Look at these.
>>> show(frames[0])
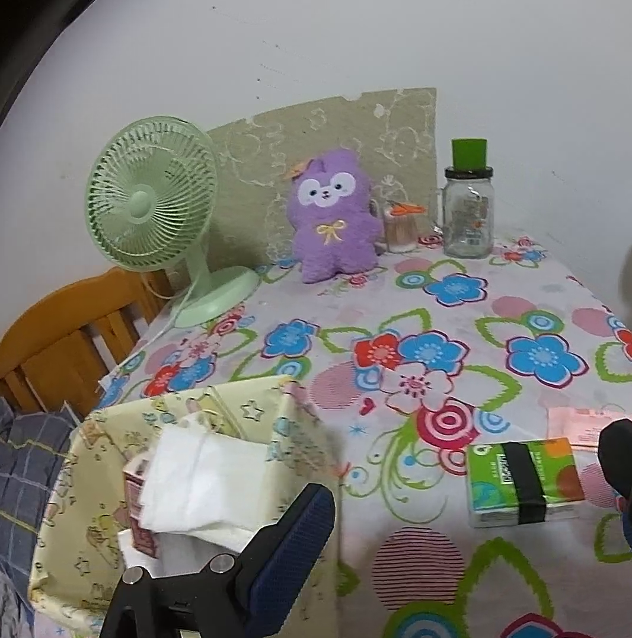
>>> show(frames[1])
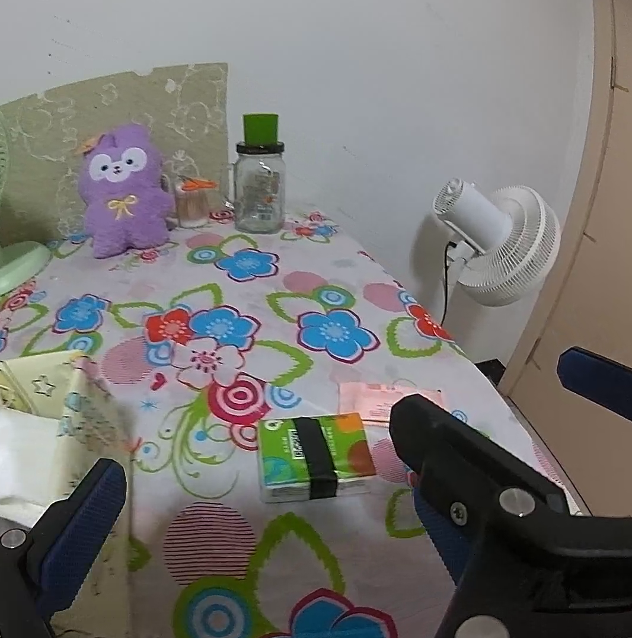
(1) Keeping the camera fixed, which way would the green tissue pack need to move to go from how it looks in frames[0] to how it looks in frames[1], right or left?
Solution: Left.
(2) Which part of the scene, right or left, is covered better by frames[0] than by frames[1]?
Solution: Left.
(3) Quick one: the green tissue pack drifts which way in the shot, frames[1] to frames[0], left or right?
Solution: Right.
